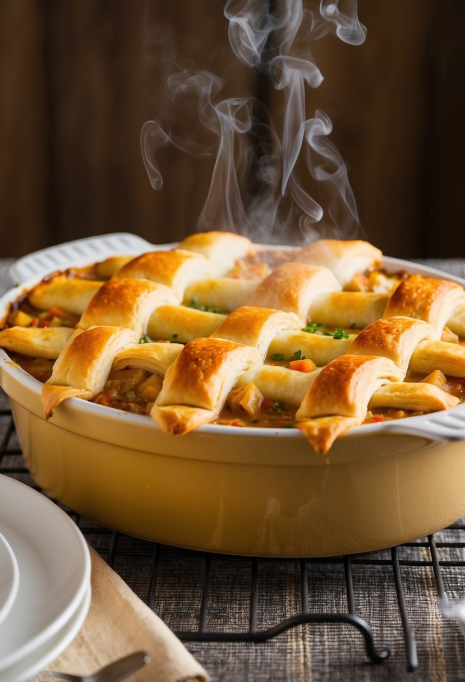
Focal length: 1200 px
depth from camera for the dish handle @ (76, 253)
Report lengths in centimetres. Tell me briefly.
In camera coordinates, the dish handle @ (76, 253) has a depth of 85.1 centimetres.
